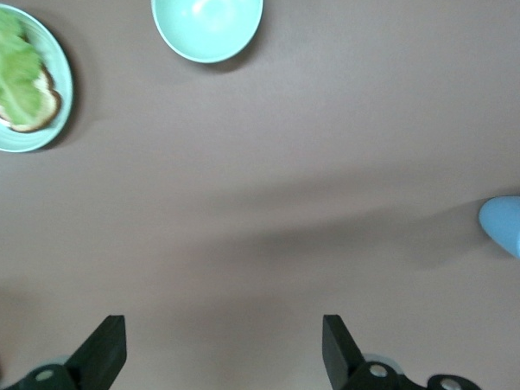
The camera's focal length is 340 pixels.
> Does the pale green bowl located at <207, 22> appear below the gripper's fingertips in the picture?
no
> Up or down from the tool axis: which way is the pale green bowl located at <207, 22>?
up
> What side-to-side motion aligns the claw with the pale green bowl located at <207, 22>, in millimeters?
41 to the left
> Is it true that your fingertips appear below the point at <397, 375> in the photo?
no
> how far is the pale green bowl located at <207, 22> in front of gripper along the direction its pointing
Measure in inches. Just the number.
11.9
